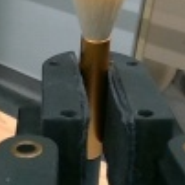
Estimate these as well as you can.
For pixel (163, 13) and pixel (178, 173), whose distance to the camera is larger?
pixel (163, 13)
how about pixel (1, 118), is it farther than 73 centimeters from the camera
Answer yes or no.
no
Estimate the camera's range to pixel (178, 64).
144.9 centimeters
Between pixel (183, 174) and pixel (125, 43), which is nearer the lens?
pixel (183, 174)
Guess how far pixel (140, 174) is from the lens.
8.3 centimeters
